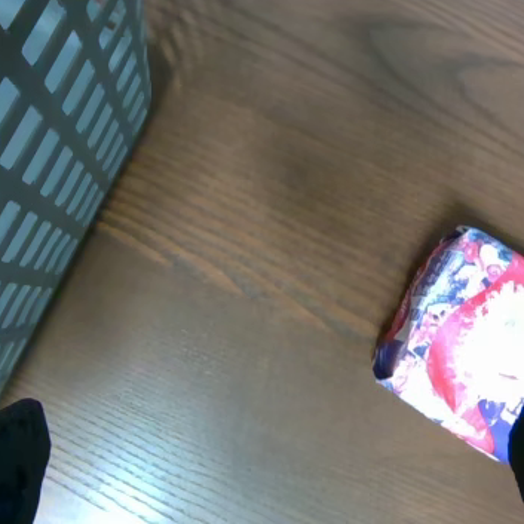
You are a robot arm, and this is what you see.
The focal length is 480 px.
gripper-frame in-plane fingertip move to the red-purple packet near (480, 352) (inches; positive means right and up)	+5, -5
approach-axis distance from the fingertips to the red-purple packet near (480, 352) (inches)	7
